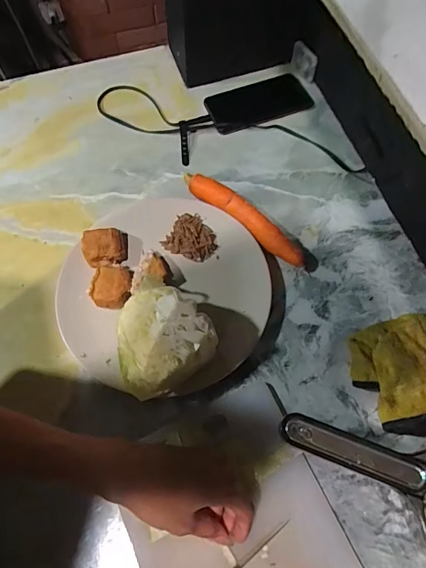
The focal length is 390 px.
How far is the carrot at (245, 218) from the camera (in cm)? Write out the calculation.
Edge pixels: (186, 174), (304, 262)
Real span across the line of sight ≈ 19.1 cm
Apparent span = √((304 − 186)² + (262 − 174)²) = 147 px
Distance from the camera = focal length × real span ÷ apparent span = 390 × 19.1 ÷ 147 = 50.7 cm
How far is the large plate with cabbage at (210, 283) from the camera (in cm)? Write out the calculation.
Edge pixels: (55, 294), (272, 294)
Real span across the line of sight ≈ 25.0 cm
Apparent span = 272 − 55 = 217 px
Distance from the camera = focal length × real span ÷ apparent span = 390 × 25.0 ÷ 217 = 44.9 cm
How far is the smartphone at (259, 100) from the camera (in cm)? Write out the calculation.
Edge pixels: (210, 118), (305, 89)
Real span across the line of sight ≈ 15.2 cm
Apparent span = √((305 − 210)² + (118 − 89)²) = 99 px
Distance from the camera = focal length × real span ÷ apparent span = 390 × 15.2 ÷ 99 = 59.9 cm
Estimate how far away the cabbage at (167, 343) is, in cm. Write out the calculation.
Edge pixels: (164, 285), (164, 394)
Real span across the line of sight ≈ 11.7 cm
Apparent span = 394 − 285 = 109 px
Distance from the camera = focal length × real span ÷ apparent span = 390 × 11.7 ÷ 109 = 41.9 cm
